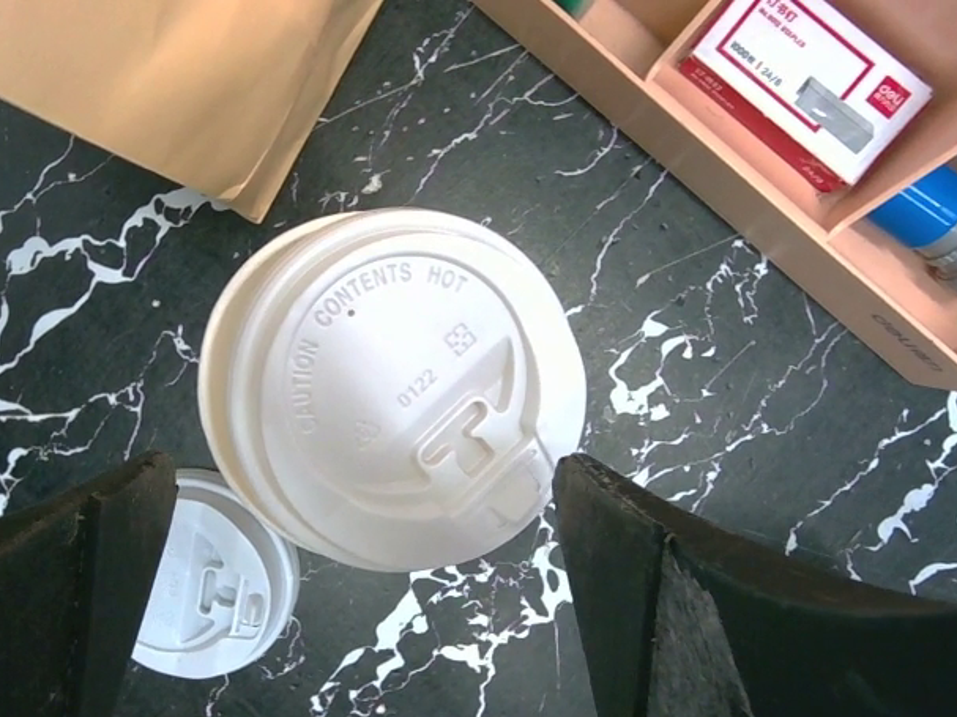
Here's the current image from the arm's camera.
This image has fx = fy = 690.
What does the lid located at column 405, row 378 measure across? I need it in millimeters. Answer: Best guess: 86 mm.
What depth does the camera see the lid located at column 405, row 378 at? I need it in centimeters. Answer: Depth: 16.1 cm.
